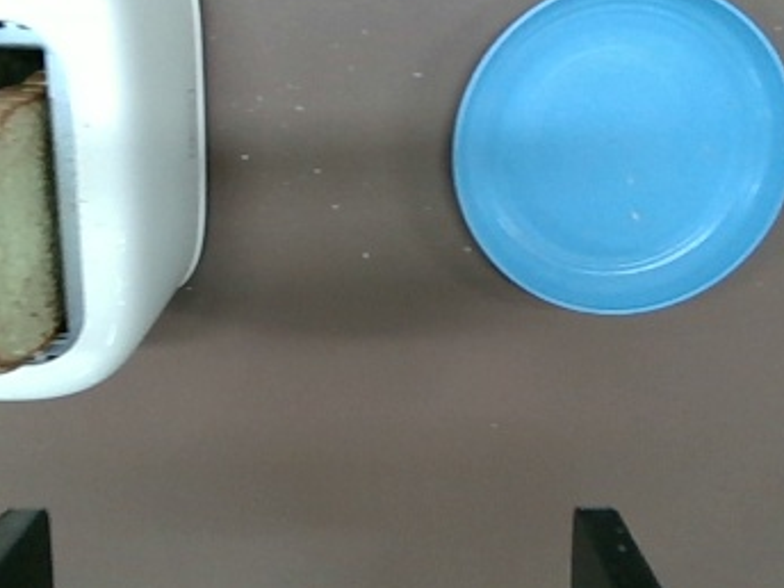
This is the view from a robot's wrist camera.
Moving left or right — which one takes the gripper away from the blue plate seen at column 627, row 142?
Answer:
left
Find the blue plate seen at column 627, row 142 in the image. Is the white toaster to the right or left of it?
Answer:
left
